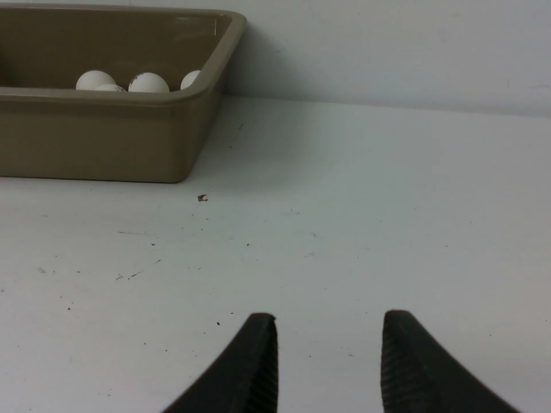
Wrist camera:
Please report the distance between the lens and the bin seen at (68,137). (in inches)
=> I'd say 16.3 in.
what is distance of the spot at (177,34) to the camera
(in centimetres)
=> I'd estimate 55.0 cm.
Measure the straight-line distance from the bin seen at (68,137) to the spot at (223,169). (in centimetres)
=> My estimate is 12.5 cm.
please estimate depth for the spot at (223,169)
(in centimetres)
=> 46.8 cm or so.
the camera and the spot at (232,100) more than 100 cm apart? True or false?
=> False.
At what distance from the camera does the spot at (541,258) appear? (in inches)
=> Somewhere near 13.8 in.
